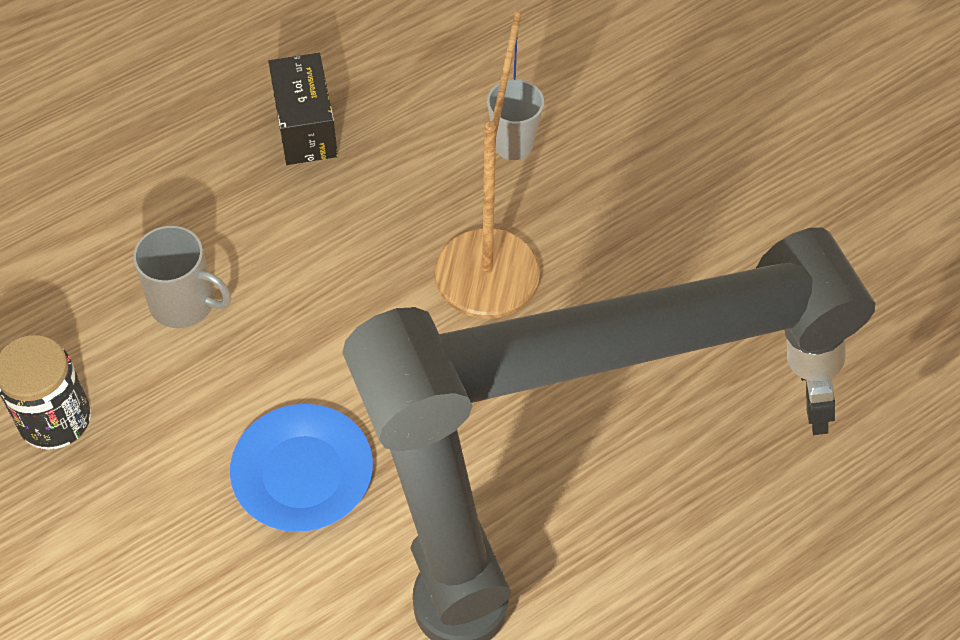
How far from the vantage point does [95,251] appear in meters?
2.003

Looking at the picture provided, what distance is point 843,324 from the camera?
1483 millimetres

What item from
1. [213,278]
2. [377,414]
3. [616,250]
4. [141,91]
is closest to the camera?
[377,414]

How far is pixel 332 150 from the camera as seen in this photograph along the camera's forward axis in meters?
2.072

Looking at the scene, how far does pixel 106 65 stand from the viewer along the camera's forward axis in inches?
85.41

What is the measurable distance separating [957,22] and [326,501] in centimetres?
114.3

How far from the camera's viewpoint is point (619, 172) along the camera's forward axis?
207.7 centimetres

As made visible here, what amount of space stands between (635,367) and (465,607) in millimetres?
425

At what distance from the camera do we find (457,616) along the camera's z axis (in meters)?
1.648

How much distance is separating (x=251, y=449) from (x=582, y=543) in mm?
404

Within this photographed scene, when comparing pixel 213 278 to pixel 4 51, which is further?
pixel 4 51

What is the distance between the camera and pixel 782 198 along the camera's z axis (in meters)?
2.056

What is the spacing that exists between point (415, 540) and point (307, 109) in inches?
25.43

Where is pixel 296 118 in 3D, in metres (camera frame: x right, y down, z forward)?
(-0.238, -0.261, 2.021)

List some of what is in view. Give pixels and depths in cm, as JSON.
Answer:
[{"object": "mug", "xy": [174, 262], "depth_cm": 196.0}, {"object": "box", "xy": [303, 108], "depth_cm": 203.0}]

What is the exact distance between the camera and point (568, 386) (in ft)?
6.242

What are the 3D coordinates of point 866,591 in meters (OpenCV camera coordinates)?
(0.437, 0.307, 1.764)

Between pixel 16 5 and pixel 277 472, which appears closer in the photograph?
pixel 277 472
